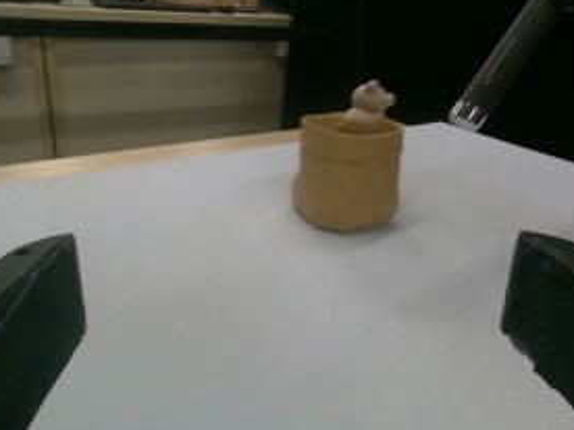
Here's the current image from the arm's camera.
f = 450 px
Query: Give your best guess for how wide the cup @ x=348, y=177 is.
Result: 7.5 centimeters
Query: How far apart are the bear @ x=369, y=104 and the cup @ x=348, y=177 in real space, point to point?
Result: 6.8 centimeters
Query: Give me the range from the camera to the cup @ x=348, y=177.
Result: 32.2 centimeters
